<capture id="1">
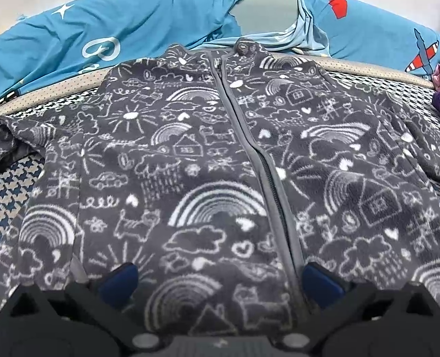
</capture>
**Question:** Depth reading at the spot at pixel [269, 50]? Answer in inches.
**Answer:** 16.5

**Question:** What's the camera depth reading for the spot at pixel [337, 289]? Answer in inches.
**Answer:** 3.8

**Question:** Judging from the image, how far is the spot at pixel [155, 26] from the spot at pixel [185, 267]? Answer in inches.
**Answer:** 16.6

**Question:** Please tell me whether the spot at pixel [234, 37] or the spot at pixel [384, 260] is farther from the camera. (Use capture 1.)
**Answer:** spot at pixel [234, 37]

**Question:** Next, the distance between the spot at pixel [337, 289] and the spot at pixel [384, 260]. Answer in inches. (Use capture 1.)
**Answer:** 2.7

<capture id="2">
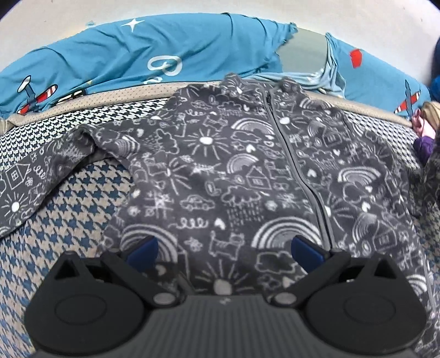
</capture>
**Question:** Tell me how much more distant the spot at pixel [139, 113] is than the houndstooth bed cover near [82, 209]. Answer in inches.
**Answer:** 4.7

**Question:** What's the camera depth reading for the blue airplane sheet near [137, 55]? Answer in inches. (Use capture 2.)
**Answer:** 13.0

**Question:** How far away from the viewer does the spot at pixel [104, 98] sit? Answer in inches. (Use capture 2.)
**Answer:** 13.6

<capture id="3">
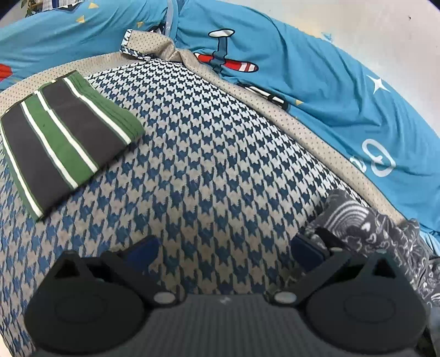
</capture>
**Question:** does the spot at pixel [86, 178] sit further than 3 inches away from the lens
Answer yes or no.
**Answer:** yes

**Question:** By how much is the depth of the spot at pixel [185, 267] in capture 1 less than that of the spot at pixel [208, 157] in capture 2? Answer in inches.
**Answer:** 4.7

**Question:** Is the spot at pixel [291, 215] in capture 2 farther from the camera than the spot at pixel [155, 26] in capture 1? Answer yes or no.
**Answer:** no

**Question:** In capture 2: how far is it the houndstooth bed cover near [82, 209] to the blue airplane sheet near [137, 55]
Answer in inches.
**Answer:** 12.8

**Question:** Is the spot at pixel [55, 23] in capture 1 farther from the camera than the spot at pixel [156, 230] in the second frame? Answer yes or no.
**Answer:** yes

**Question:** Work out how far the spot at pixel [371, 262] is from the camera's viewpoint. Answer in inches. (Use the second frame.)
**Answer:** 2.8

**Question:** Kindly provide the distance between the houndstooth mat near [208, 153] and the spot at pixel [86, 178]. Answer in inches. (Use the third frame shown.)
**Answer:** 5.8

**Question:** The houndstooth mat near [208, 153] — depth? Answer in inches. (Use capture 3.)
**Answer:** 10.0

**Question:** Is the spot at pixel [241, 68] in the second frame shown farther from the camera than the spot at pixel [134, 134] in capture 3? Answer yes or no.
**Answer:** yes

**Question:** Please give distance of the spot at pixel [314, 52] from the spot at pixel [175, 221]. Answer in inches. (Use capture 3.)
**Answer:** 14.1

